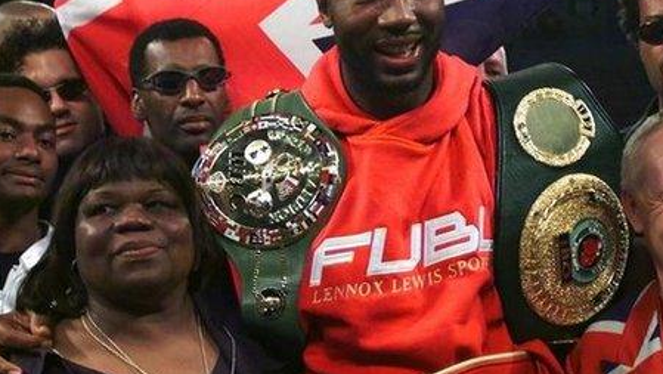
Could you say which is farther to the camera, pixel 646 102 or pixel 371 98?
pixel 646 102

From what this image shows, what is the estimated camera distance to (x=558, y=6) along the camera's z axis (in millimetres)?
3262

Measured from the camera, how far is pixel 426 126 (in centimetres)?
166

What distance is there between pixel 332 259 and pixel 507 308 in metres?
0.25

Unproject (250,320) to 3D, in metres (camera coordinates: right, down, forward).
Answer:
(-0.11, 0.18, 1.64)

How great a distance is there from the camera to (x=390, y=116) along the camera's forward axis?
1.70 meters

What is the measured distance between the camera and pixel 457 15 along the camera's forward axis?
2522 mm

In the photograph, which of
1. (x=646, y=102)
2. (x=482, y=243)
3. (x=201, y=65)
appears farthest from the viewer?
(x=646, y=102)

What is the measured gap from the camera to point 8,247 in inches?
82.2

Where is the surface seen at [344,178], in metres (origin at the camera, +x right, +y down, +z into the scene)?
(0.02, -0.01, 1.64)

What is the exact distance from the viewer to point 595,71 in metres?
3.17

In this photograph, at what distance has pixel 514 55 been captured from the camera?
3281 millimetres

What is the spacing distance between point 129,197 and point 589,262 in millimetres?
637

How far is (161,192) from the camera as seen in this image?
162 cm

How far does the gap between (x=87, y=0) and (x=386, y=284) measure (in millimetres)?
1478

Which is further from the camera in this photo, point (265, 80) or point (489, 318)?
point (265, 80)

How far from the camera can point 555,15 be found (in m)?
3.26

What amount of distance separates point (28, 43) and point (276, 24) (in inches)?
22.0

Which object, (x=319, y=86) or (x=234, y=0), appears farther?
(x=234, y=0)

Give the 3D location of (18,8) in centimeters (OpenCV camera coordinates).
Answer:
(-74, -42, 287)

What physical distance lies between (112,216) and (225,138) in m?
0.21

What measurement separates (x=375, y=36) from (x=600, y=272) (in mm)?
456

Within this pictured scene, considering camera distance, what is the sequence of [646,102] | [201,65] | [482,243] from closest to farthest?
[482,243]
[201,65]
[646,102]
